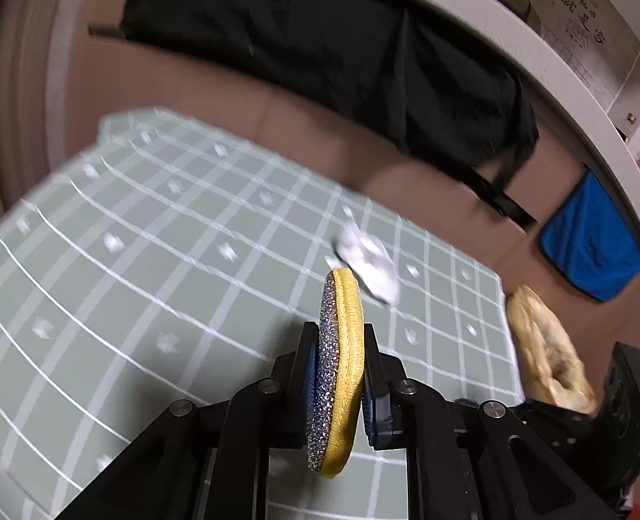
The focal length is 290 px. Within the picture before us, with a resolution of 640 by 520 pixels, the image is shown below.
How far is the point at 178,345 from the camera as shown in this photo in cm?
17.2

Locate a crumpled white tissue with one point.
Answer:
(370, 265)

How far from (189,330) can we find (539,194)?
46.9cm

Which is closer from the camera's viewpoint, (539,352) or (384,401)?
(384,401)

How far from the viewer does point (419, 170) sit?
362 mm

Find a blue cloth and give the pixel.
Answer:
[587,239]

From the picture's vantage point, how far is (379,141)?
0.350 m

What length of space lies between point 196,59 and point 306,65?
0.569 feet

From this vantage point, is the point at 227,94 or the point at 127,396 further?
the point at 227,94

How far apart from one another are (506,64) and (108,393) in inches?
19.20

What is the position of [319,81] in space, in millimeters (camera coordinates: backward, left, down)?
(-298, 4, -214)

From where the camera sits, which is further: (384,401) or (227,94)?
(227,94)

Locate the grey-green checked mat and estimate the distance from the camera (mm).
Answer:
(149, 267), 198 mm

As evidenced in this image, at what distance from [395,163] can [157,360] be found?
1.155ft

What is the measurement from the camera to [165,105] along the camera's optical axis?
0.360m

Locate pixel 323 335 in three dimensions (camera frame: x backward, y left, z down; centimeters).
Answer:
(-10.5, -0.1, 2.8)

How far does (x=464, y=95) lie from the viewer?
0.891 ft

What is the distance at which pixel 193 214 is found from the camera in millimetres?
255

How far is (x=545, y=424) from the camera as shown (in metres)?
0.140

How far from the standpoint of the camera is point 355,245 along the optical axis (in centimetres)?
28.3

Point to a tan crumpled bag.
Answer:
(545, 351)
